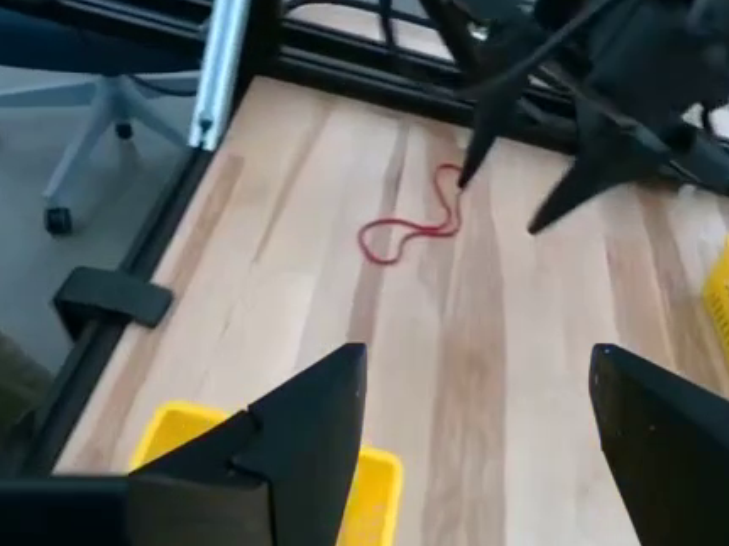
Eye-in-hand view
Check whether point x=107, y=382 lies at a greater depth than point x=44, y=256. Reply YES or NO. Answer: NO
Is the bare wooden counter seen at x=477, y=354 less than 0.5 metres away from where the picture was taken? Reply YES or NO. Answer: YES
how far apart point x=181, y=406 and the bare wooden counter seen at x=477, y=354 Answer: roughly 0.188 metres
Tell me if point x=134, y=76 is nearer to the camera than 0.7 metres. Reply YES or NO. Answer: NO
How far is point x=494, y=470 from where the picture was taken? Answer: roughly 0.313 metres
